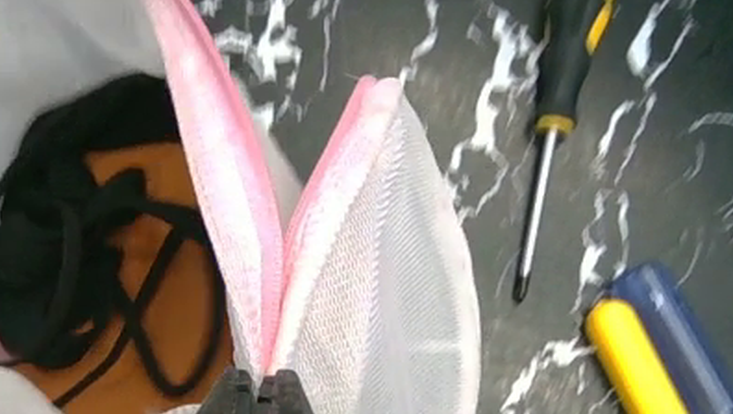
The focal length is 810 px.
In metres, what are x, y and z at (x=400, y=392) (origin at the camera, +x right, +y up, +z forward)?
(0.007, -0.040, 0.171)

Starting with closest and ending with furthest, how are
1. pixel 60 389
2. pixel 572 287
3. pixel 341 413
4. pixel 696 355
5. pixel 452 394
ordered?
1. pixel 341 413
2. pixel 452 394
3. pixel 60 389
4. pixel 696 355
5. pixel 572 287

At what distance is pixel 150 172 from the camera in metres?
0.25

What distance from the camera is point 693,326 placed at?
0.32 meters

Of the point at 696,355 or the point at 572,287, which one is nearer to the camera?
the point at 696,355

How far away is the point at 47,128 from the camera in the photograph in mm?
252

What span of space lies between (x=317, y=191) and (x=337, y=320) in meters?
0.03

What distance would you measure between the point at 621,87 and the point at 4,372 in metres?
0.27

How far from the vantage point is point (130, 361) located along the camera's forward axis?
238 millimetres

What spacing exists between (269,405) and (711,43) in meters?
0.32

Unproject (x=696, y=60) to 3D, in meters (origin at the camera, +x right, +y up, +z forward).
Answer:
(0.142, 0.062, 0.368)

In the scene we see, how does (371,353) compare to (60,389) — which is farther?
(60,389)

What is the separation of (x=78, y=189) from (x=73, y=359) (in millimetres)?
53

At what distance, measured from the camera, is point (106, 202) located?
0.24 metres

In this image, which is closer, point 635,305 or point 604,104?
point 635,305

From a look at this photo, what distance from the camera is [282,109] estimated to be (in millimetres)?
349

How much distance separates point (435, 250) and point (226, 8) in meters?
0.21

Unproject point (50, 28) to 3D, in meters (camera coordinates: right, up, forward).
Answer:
(-0.092, 0.052, 0.232)

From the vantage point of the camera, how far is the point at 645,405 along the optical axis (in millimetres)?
313

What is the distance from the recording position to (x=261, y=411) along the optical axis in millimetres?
115

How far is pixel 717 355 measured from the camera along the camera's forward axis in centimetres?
31.8

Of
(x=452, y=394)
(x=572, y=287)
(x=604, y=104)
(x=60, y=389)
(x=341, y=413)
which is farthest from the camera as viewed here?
(x=604, y=104)
